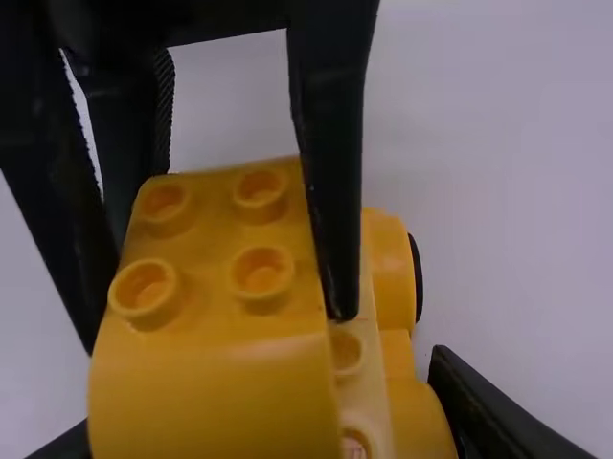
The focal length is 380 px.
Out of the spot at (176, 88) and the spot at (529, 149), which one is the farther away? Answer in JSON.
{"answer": "spot at (176, 88)"}
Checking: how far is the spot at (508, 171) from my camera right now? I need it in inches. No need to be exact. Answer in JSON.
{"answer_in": 6}
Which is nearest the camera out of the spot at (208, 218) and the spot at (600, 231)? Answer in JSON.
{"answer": "spot at (208, 218)"}
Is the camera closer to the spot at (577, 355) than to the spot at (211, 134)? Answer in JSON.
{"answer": true}
